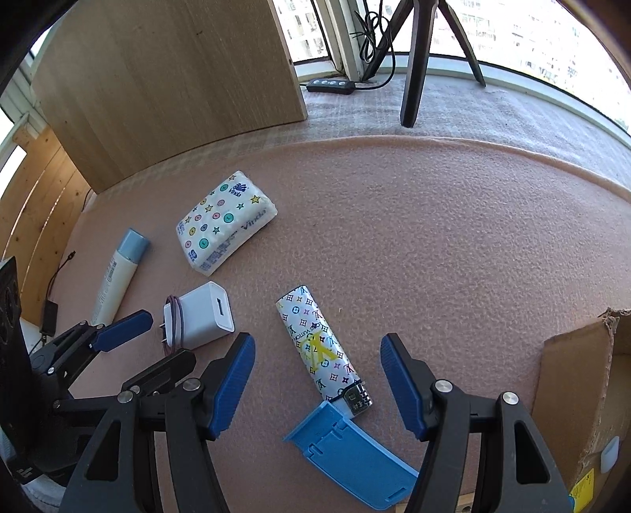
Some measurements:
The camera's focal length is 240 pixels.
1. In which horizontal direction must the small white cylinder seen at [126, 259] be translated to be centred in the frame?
right
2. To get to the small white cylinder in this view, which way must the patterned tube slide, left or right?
left
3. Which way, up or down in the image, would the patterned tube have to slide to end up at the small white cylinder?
up
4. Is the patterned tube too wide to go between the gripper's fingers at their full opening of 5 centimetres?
no
